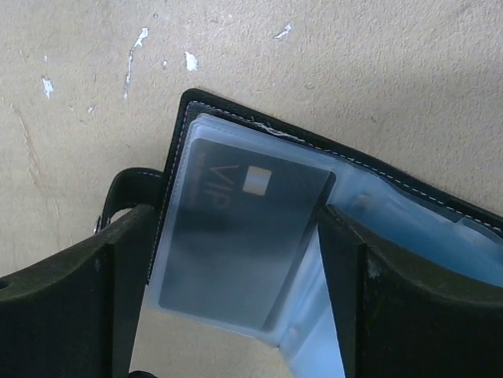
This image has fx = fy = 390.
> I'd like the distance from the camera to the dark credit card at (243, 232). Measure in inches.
6.1 inches
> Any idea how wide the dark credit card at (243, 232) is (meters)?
0.052 meters
